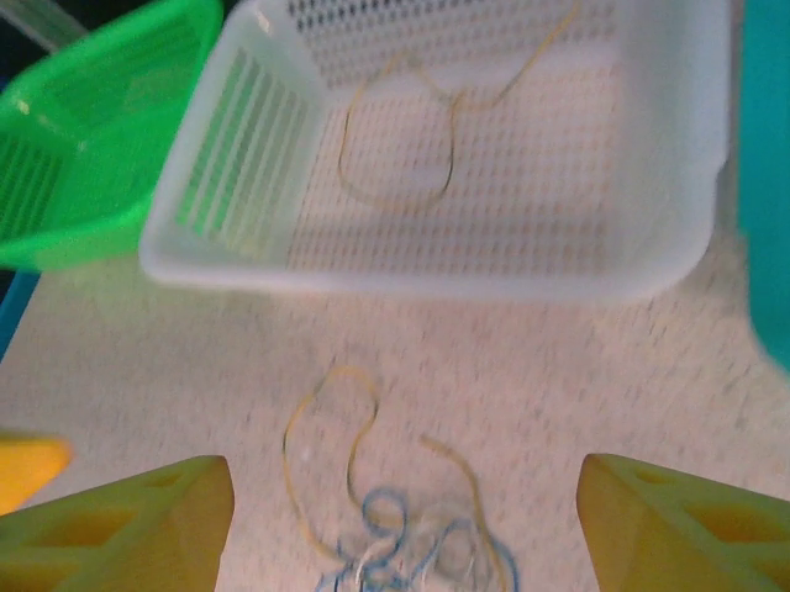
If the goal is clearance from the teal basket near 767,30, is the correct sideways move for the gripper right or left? left
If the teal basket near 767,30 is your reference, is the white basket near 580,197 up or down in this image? down
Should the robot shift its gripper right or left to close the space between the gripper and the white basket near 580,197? right
